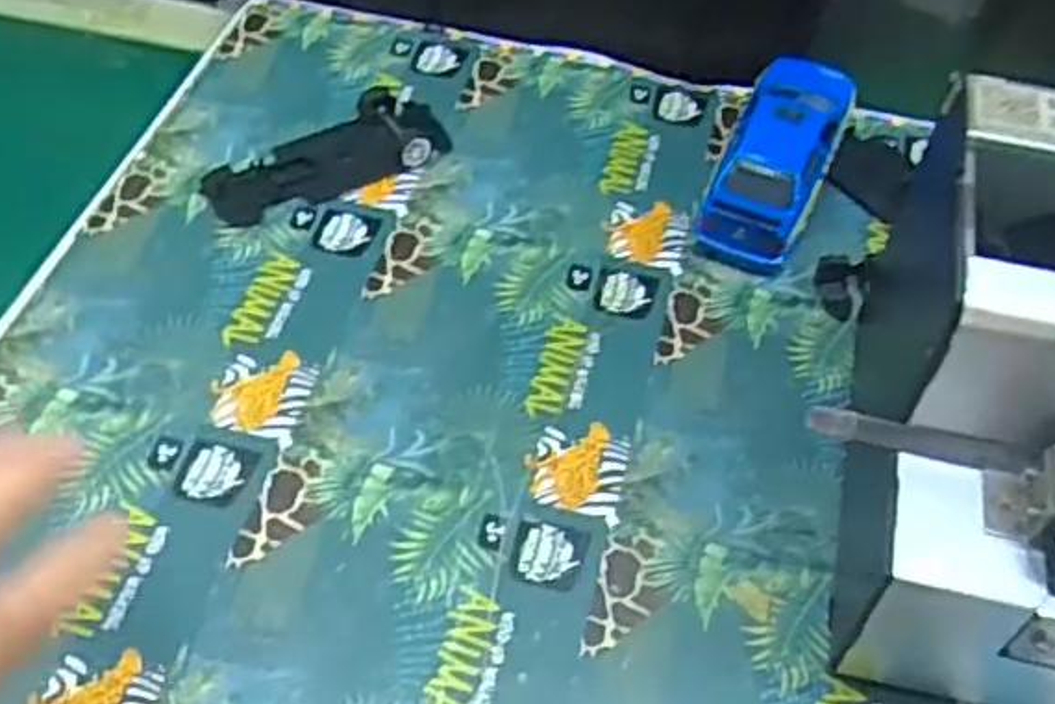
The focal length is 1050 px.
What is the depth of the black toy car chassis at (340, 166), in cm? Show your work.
Opposite edges: (219, 220), (430, 109)
True size ~ 12.0 cm
Size in the image = sqrt((430 - 219)**2 + (220 - 109)**2) = 238 px
Depth = focal length * true size / size in the image = 1050 * 12.0 / 238 = 52.9 cm
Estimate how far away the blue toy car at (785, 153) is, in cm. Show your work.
Opposite edges: (820, 63), (729, 264)
True size ~ 10.9 cm
Size in the image = sqrt((820 - 729)**2 + (264 - 63)**2) = 221 px
Depth = focal length * true size / size in the image = 1050 * 10.9 / 221 = 51.8 cm
